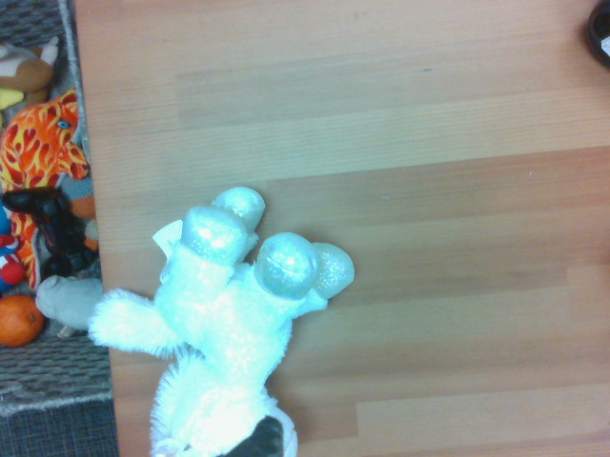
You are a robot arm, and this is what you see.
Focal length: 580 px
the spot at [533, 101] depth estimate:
44.1cm
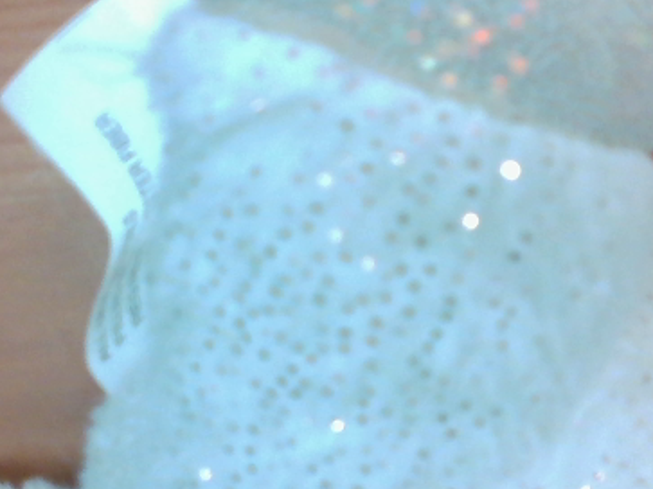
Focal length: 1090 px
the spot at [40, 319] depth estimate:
15.6cm
